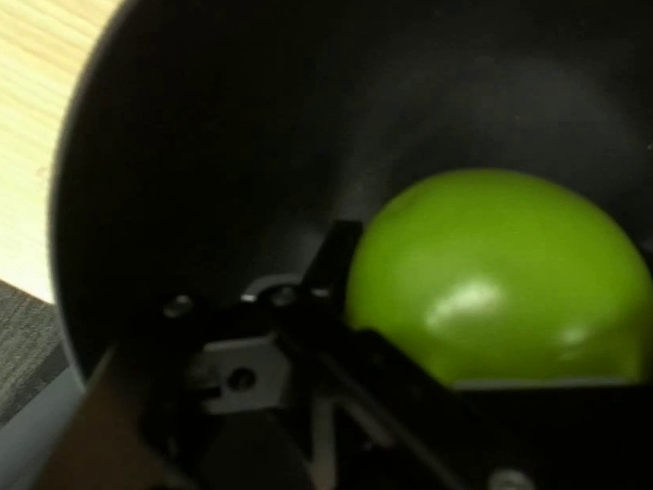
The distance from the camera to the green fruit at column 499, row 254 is 11.5 cm.
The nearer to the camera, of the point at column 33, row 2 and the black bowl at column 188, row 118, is the black bowl at column 188, row 118.
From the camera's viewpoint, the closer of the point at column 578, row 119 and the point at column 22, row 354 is the point at column 578, row 119.
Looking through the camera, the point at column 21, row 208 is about 21.8 cm away.
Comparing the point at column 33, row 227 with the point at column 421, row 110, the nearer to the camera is the point at column 421, row 110.
